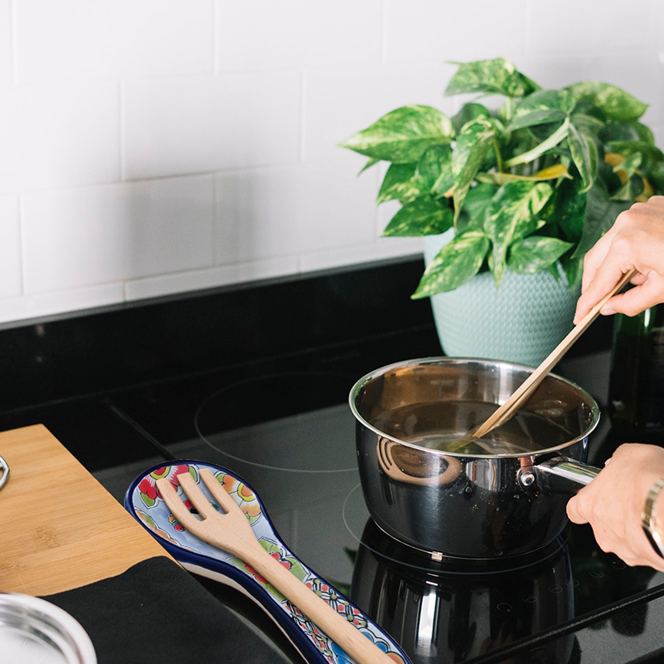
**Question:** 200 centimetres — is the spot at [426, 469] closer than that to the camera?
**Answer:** yes

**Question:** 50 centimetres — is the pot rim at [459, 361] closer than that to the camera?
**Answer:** no

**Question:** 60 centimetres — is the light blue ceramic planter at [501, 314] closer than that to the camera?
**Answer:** no

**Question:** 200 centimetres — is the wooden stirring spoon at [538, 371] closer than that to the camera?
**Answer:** yes

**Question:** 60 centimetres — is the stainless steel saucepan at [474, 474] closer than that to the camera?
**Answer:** no

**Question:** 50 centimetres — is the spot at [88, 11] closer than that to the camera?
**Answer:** no

